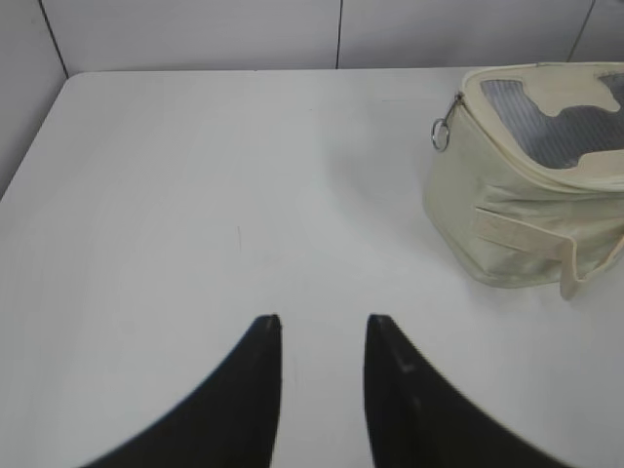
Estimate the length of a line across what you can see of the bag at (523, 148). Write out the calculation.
Actual size: about 17.8 cm
Opposite edges: (523, 65), (523, 287)
Size in the image = 287 - 65 = 222 px
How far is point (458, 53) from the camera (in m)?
0.664
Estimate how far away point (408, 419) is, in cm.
7.5
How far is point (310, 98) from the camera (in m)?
0.586
